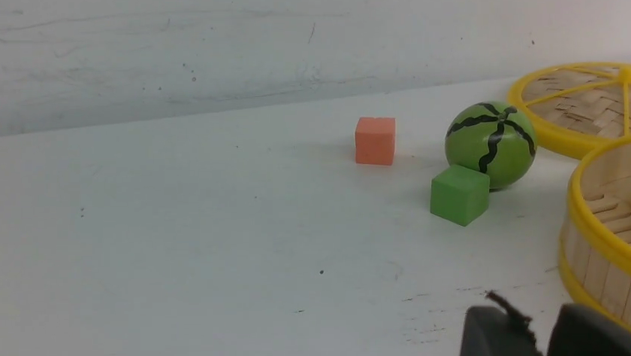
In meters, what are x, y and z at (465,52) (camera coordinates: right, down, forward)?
(0.183, -0.154, 0.855)

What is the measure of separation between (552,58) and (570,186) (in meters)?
0.43

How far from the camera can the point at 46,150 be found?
2.388ft

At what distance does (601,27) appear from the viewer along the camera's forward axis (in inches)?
34.31

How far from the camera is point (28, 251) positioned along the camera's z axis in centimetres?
55.8

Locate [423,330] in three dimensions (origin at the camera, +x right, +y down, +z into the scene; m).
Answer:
(0.072, 0.102, 0.460)

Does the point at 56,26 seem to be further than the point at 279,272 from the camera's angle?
Yes

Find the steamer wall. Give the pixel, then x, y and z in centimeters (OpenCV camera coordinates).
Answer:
[629,274], at (18.8, 5.8, 42.5)

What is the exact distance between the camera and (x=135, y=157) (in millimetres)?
704

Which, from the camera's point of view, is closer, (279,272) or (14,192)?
(279,272)

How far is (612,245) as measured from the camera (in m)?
0.44

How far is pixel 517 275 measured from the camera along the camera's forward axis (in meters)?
0.51

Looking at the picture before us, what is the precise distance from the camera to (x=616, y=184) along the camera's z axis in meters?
0.54

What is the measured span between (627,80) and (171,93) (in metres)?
0.50

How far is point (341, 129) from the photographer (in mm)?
740

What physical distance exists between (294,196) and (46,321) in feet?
0.79

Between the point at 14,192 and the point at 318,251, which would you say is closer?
the point at 318,251

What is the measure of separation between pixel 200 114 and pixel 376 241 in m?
0.33
